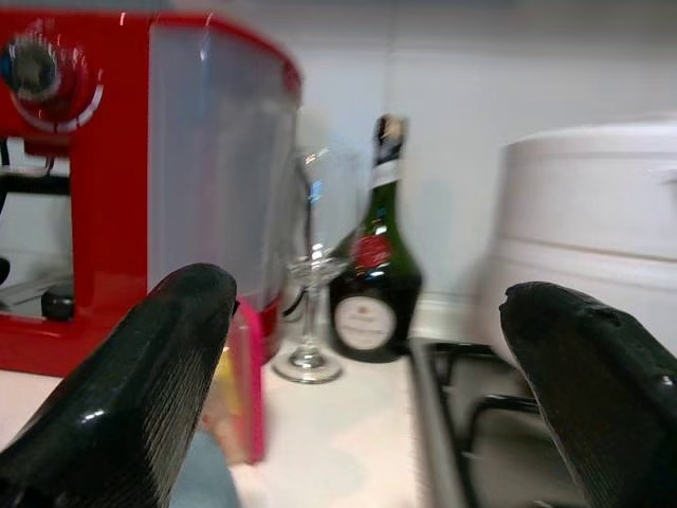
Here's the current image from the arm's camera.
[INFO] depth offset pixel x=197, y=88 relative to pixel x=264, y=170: -5.4 cm
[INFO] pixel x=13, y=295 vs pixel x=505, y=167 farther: Pixel x=13, y=295
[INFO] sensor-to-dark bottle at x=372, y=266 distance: 42.2 cm
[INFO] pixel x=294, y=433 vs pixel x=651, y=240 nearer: Pixel x=651, y=240
